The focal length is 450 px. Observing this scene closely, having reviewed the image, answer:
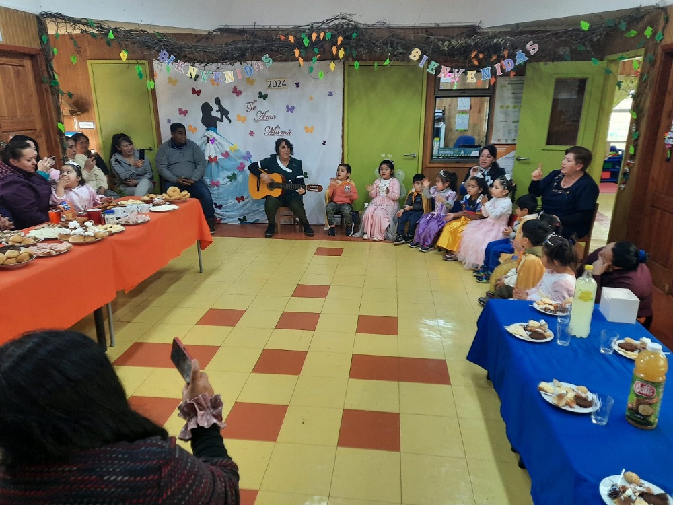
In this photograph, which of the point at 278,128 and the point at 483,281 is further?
the point at 278,128

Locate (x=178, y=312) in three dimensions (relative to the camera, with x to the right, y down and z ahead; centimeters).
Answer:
(-139, 52, 394)

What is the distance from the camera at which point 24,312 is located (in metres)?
2.38

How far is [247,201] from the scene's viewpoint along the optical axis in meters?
7.00

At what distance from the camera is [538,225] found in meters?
3.29

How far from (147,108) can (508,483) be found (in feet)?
22.3

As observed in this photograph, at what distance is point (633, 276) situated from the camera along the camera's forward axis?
2809 mm

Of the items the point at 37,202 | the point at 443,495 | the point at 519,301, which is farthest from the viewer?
the point at 37,202

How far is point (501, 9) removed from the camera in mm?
5676

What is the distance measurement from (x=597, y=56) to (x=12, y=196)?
6.72m

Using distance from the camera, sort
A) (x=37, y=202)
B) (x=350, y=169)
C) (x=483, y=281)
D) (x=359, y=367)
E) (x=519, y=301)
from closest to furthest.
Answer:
(x=519, y=301) → (x=359, y=367) → (x=37, y=202) → (x=483, y=281) → (x=350, y=169)

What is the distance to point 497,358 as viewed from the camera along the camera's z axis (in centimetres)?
226

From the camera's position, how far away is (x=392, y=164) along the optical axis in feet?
20.4

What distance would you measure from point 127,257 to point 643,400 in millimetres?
3201

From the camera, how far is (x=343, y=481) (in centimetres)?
211

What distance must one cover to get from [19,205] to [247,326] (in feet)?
6.77

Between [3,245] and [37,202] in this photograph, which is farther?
[37,202]

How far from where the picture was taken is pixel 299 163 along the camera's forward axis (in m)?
6.45

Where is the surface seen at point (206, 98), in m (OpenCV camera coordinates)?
(-1.91, -2.27, 6.62)

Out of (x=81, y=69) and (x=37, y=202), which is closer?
(x=37, y=202)

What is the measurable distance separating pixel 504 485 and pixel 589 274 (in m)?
1.05

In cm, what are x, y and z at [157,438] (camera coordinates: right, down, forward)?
(-39, 41, 99)

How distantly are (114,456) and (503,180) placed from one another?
4644 mm
